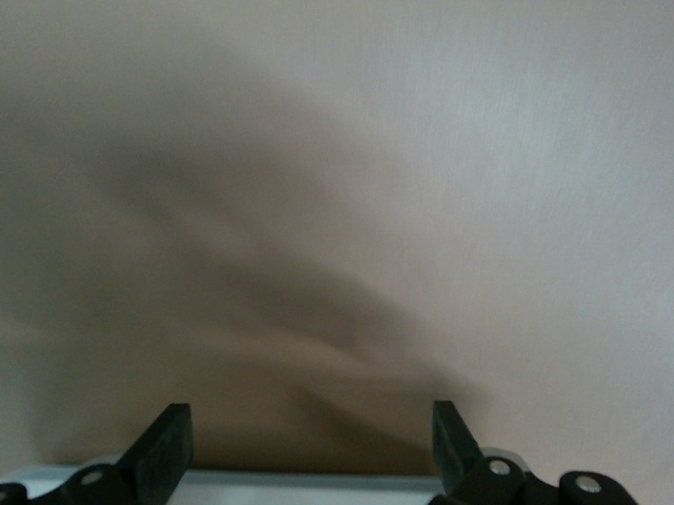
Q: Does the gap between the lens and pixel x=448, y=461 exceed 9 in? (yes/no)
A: No.
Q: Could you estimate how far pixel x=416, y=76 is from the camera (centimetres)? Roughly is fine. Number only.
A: 16
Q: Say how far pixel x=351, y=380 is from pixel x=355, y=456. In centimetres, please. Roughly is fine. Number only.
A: 5
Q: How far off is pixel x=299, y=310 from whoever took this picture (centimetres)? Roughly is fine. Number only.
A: 19
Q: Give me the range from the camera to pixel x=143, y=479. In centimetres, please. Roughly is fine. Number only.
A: 11
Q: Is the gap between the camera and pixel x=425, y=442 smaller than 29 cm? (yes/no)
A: Yes.
